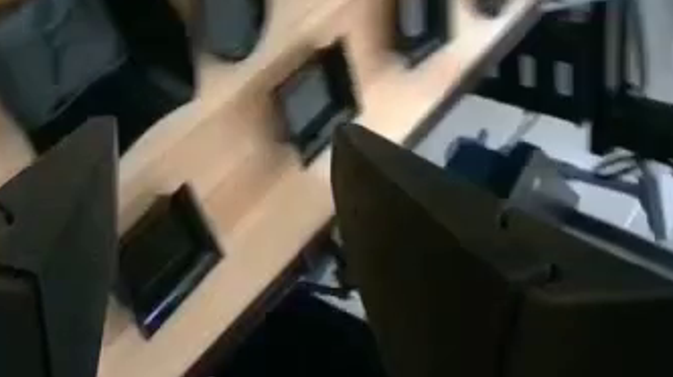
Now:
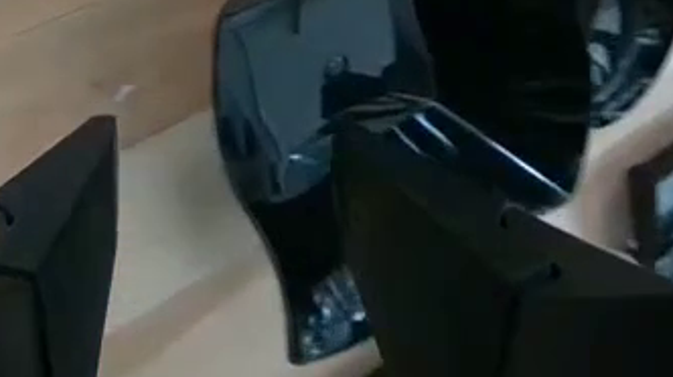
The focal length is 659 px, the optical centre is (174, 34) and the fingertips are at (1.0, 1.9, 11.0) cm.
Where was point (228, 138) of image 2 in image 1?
[0, 94]
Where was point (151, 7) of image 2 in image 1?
out of view
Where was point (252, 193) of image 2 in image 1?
[26, 124]
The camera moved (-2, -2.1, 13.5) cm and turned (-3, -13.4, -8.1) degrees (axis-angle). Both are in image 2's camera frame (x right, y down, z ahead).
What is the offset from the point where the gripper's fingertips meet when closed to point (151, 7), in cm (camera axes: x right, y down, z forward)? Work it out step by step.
Same point in image 1: out of view, so can't triangulate
Estimated depth ≈ 13.5 cm
Right of the camera = (x - centre x) × depth / focal length = (151 - 174) × 13.5 / 659 = -0.5 cm
Down from the camera = (y - centre y) × depth / focal length = (7 - 34) × 13.5 / 659 = -0.6 cm
Offset = (right, down, depth) - fingertips = (-0.5, -0.6, 13.5) - (1.0, 1.9, 11.0) = (-1.5, -2.5, 2.5) cm
Between the fingers? no
